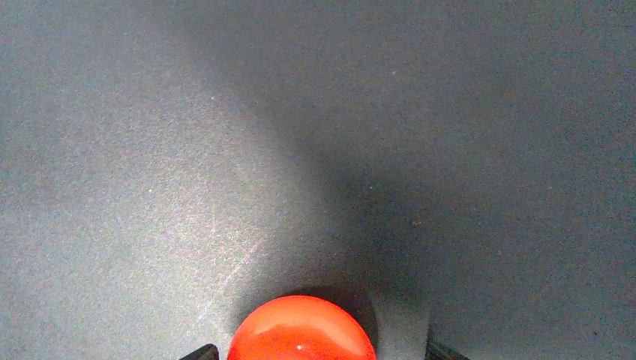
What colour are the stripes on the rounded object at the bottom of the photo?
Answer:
No stripes; it's plain red-orange.
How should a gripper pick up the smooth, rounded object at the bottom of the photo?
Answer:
Grip both sides gently so it doesn't slip.
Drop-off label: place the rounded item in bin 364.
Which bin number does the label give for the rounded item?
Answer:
The label gives bin 364.
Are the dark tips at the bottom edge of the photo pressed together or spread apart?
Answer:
They are spread apart.
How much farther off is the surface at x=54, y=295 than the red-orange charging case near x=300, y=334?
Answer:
About 3.3 centimetres.
